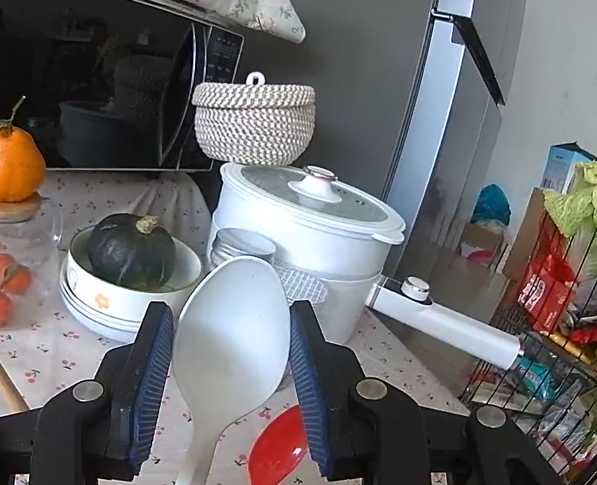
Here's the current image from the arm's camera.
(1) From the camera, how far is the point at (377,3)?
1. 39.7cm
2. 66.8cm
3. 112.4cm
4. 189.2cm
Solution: 2
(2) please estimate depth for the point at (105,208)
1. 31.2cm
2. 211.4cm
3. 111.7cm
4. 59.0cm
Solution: 4
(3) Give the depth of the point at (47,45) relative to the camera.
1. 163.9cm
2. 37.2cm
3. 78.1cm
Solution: 2
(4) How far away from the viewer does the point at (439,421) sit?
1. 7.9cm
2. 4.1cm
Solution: 1
